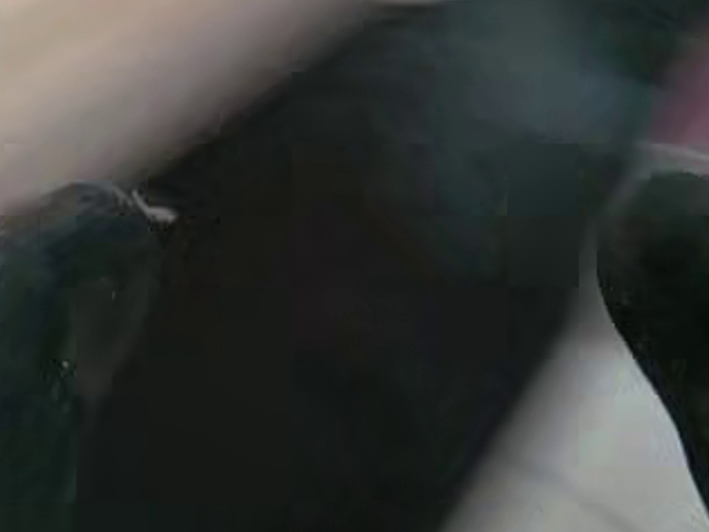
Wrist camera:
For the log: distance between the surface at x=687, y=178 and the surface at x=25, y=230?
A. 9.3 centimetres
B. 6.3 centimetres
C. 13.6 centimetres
B
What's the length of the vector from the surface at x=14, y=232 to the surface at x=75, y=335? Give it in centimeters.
1.0 centimetres
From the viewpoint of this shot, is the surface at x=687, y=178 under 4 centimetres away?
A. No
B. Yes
A
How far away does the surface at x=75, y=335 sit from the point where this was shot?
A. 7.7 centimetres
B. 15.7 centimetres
A
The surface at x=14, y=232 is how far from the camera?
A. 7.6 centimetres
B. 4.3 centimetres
A
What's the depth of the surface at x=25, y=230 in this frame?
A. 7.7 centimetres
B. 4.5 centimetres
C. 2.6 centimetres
A
